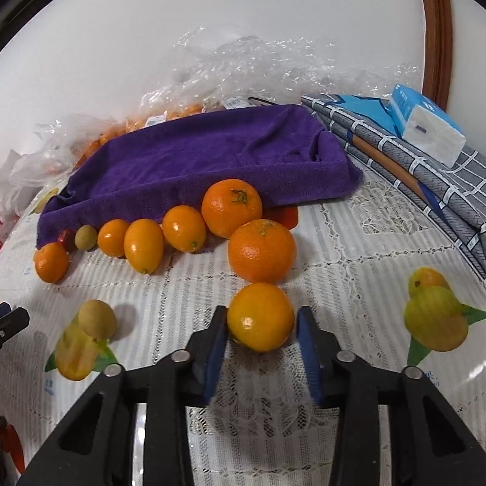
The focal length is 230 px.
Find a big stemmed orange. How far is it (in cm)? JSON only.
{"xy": [231, 207], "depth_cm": 14.6}
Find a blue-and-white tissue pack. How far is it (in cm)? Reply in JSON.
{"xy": [427, 127], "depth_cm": 19.5}
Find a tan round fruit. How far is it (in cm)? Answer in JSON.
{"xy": [98, 318], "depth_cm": 11.1}
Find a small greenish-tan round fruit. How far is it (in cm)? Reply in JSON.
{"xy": [85, 237], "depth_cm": 16.8}
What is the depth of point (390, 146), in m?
0.18
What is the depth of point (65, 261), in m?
0.16
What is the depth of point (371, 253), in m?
0.15
